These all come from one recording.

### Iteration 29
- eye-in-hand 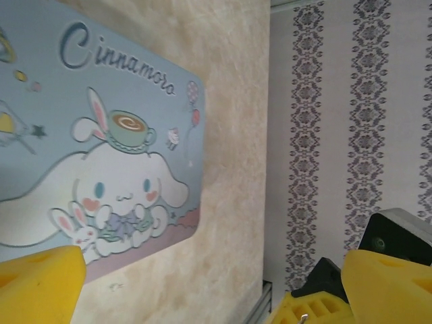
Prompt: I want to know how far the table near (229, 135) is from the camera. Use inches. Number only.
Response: 17.4

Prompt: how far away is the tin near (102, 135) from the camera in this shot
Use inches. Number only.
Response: 5.3


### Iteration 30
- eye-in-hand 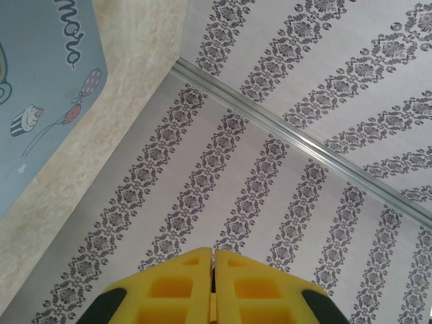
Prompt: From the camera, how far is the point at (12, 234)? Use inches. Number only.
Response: 12.9

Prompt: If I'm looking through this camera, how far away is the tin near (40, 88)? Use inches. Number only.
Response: 4.2

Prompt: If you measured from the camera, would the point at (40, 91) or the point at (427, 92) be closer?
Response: point at (40, 91)

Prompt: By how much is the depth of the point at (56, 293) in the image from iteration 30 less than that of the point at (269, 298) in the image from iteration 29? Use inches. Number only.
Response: 5.5


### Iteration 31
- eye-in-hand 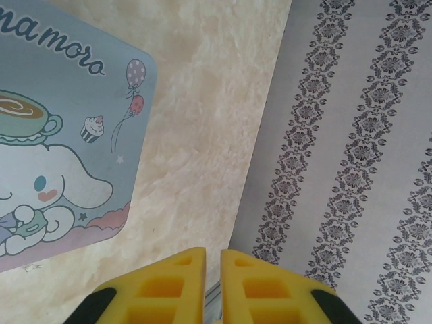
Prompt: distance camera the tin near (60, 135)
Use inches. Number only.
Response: 5.3

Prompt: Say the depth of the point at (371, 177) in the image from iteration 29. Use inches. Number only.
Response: 23.1


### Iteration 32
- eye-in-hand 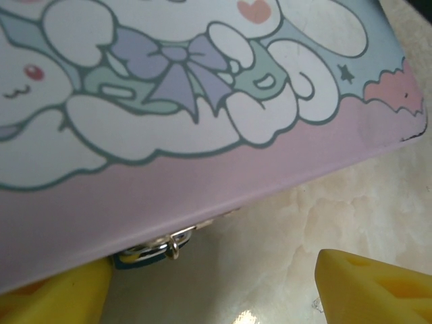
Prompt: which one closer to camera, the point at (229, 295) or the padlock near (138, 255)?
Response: padlock near (138, 255)

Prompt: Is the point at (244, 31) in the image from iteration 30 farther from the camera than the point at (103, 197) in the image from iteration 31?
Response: yep

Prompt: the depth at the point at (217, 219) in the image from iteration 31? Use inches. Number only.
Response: 20.6

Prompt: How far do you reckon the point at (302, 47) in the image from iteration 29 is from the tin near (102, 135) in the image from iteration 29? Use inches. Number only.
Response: 25.5

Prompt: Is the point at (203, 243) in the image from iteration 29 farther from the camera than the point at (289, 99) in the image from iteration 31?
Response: nope

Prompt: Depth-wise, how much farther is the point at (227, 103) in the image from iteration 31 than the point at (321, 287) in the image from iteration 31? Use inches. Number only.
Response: 14.2

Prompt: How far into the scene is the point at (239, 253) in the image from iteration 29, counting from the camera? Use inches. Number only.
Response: 19.5

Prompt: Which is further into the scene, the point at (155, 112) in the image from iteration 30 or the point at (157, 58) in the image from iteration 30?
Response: point at (155, 112) in the image from iteration 30

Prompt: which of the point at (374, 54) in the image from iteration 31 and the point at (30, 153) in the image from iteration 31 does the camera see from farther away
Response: point at (374, 54) in the image from iteration 31

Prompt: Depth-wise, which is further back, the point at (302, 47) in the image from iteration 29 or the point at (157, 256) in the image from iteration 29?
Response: point at (302, 47) in the image from iteration 29

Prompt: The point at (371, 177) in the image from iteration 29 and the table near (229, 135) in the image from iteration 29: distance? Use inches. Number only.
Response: 14.4

